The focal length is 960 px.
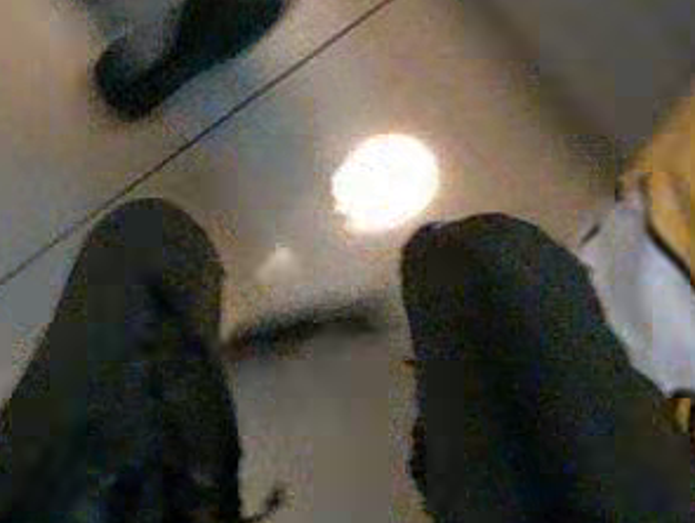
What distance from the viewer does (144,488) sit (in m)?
0.068

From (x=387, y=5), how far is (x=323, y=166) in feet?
0.427

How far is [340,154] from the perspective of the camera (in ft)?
2.361

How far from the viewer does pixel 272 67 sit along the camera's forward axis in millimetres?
726

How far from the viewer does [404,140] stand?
2.343 feet

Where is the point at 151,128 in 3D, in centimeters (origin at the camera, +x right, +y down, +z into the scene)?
(-15.2, -10.2, 72.8)

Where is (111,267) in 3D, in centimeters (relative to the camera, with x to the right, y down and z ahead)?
(-2.1, 0.1, 8.3)

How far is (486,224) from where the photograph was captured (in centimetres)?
9.5

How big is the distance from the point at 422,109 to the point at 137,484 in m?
0.664

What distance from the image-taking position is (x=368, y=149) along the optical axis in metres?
0.717

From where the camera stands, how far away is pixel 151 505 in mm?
69

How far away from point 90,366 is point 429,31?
0.674m

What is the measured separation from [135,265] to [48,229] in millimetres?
680

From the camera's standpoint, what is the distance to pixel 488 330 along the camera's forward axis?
0.080 metres

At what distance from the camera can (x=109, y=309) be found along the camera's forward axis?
3.04 inches

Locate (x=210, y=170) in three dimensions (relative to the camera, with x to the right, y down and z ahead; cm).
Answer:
(-10.5, -6.8, 72.6)
